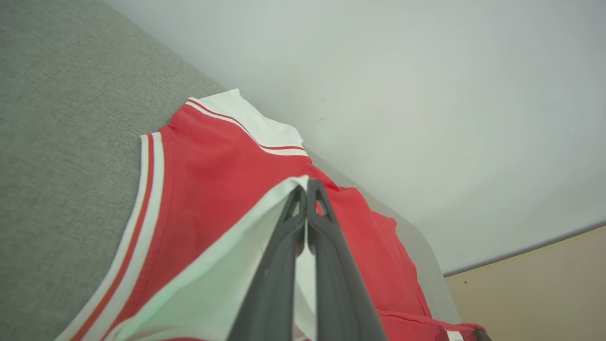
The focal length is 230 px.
Query: Range to point x=119, y=142 in millimeters? Roughly is fine.
Result: ~161 mm
Query: Range to point x=494, y=190 in millimeters? Roughly is fine.
Result: ~732 mm
Query: Range to point x=494, y=67 in millimeters? Roughly is fine.
Result: ~445 mm
Query: Range to point x=273, y=85 in millimeters? Roughly is fine.
Result: ~447 mm
Query: Range to point x=326, y=151 in millimeters? Roughly is fine.
Result: ~574 mm
Query: Range to point x=291, y=75 in millimeters? Roughly is fine.
Result: ~436 mm
Query: Compute the depth of point x=239, y=37 in camera coordinates. [millimeters] Roughly is fine.
Result: ~382 mm
